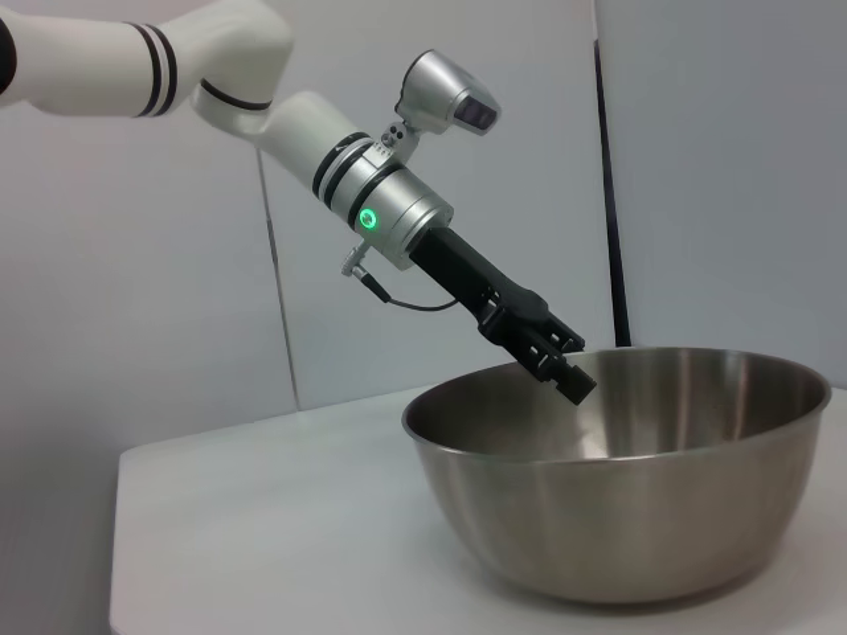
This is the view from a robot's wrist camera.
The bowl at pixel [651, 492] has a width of 197 mm.
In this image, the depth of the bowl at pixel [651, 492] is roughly 371 mm.
